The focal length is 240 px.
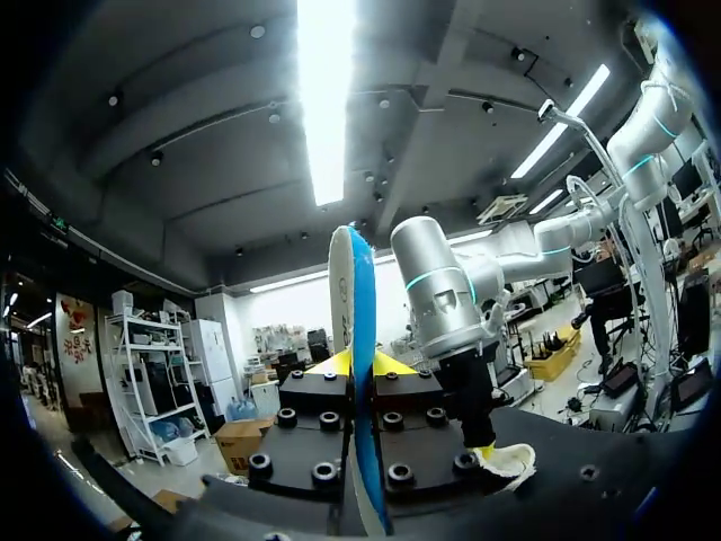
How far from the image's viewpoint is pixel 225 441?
117.6 cm

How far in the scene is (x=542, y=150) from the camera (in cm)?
228.8

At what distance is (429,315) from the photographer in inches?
12.90

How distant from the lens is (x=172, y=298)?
3.522 m

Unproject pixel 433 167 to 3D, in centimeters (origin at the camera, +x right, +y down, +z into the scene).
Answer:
(121.9, -167.9, 376.3)

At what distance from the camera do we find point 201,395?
2.602m

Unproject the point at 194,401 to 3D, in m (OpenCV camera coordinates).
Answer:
(-2.410, 1.971, 2.343)

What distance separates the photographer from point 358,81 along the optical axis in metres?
1.635

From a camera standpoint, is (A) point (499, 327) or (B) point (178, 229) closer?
(A) point (499, 327)

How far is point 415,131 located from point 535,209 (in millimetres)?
4739

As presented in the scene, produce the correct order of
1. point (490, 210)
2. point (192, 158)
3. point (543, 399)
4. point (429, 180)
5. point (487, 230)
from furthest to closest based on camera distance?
point (487, 230) > point (490, 210) > point (429, 180) > point (192, 158) > point (543, 399)

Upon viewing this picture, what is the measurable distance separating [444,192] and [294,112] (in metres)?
3.513

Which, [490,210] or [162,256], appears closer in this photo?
[162,256]

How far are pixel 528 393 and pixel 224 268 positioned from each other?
5580mm

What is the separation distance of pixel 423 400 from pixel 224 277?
17.781 feet

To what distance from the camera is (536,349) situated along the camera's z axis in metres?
1.896

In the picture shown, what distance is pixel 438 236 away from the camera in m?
0.381

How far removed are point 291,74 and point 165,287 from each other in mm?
3948

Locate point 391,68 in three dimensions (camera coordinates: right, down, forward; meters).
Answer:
(0.250, -1.703, 1.539)

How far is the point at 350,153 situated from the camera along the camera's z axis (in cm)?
299.2

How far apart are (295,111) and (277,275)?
10.909 feet

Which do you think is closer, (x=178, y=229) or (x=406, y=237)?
(x=406, y=237)

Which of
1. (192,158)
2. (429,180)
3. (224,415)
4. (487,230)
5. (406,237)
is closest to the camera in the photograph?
(406,237)
